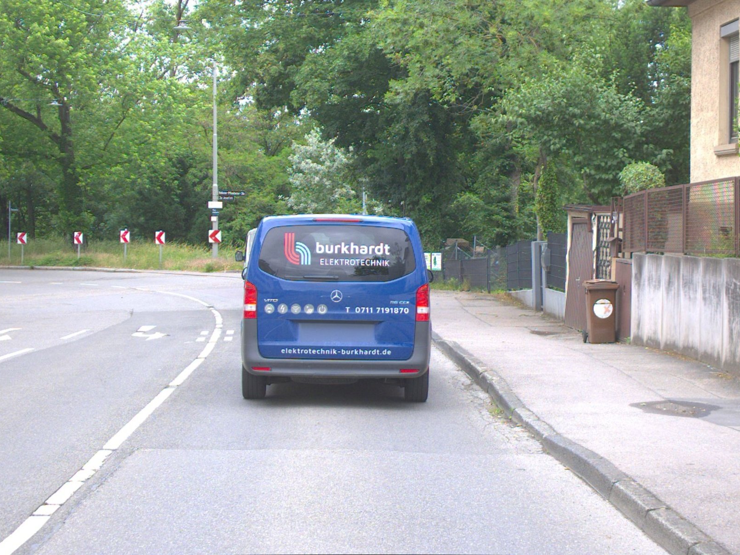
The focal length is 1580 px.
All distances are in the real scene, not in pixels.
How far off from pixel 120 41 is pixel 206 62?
5.48m

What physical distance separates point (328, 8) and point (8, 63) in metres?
26.6

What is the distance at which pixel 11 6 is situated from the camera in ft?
223

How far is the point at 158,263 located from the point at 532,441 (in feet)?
178

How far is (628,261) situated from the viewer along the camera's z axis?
23.8 meters

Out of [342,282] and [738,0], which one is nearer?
[342,282]

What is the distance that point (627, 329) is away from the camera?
75.7ft

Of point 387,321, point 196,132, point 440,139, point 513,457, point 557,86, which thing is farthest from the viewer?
point 196,132

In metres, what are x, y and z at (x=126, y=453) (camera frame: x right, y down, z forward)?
(-1.78, 1.28, 11.61)

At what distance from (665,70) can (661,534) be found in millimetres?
21626

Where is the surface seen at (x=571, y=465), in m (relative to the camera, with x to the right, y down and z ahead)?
(1.45, 1.35, 11.47)

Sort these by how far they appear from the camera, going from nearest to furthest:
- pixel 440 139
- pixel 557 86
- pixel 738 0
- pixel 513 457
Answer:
pixel 513 457 < pixel 738 0 < pixel 557 86 < pixel 440 139

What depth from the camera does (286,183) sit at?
244ft

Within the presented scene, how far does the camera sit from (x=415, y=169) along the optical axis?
47026 millimetres

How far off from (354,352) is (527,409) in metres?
1.67

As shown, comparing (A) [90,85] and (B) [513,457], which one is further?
(A) [90,85]

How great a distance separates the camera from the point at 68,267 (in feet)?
224

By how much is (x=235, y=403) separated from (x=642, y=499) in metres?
6.96

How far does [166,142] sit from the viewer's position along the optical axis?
2886 inches

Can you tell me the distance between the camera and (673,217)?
68.4ft

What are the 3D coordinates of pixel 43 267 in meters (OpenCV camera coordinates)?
(-14.17, -0.44, 68.63)

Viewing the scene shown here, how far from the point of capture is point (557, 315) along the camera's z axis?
30.9 metres

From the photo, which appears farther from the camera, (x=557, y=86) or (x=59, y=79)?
(x=59, y=79)
